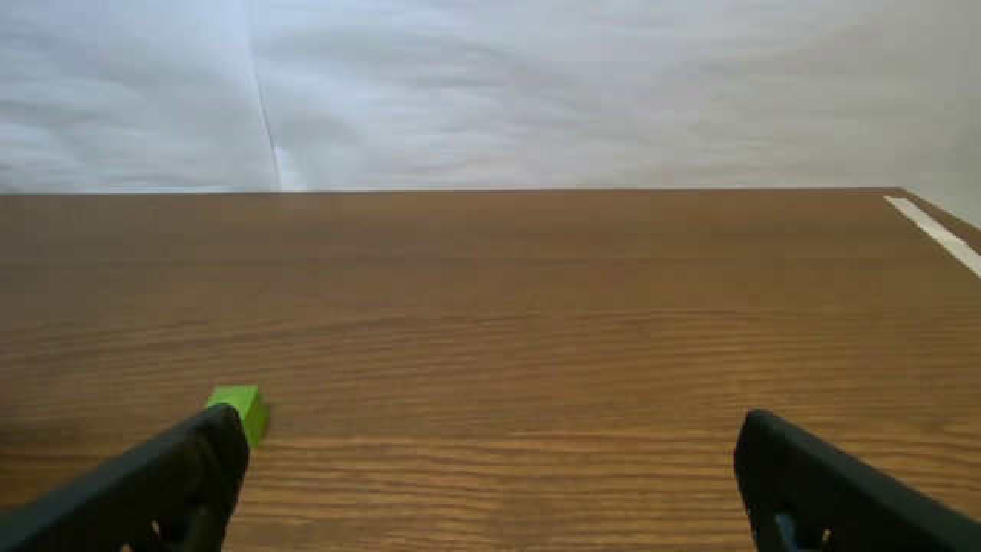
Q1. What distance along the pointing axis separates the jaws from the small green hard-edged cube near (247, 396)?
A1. approx. 15.8 centimeters

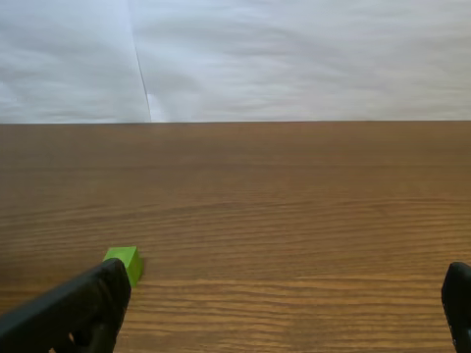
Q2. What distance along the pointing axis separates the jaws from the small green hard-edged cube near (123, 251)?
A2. approx. 16.1 centimeters

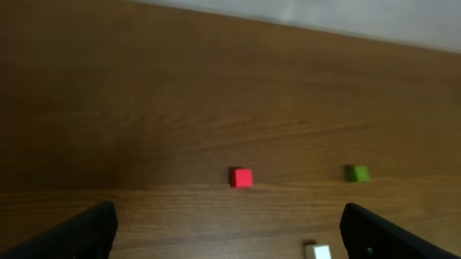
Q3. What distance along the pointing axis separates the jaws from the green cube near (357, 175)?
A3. approx. 29.9 centimeters

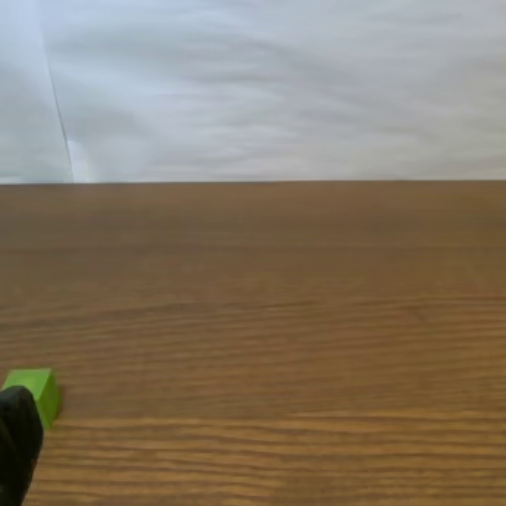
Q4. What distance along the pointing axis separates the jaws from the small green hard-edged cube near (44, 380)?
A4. approx. 15.7 centimeters

